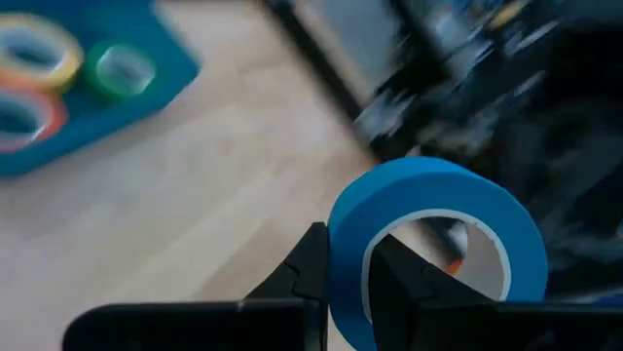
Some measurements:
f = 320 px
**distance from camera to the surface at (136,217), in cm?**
27.2 cm

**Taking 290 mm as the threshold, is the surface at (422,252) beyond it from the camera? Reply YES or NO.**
YES

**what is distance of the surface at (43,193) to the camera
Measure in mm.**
233 mm

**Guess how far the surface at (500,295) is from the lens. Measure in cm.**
8.5 cm

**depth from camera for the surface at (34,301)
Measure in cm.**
20.7 cm

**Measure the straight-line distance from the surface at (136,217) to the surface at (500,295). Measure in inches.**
10.9 in

